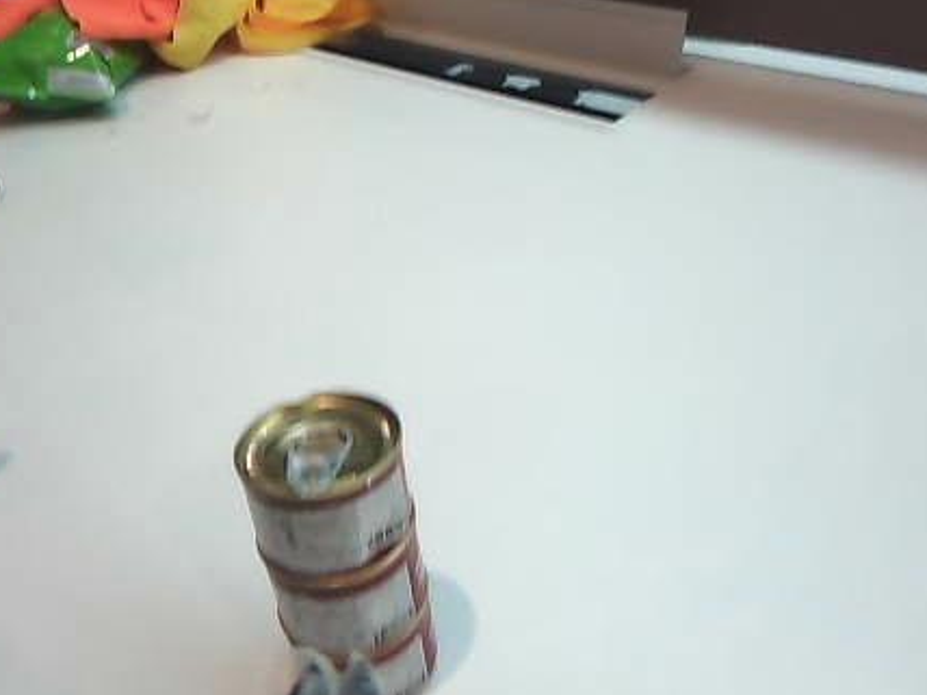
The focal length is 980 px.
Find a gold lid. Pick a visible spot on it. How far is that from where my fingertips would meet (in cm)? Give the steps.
Where the fingertips would meet: at (342, 670), depth ≈ 9.6 cm
Gold lid: at (323, 447), depth ≈ 32.0 cm
Forward = object depth − fingertip depth = 32.0 − 9.6 = 22.4 cm
Right of the fingertips ≈ -2.7 cm
Down from the fingertips ≈ 1.5 cm
Distance = √(forward² + right² + down²) = √(22.4² + (-2.7)² + 1.5²) = 22.6 cm
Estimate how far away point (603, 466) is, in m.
0.443
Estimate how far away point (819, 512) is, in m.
0.408
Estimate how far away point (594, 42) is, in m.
0.820
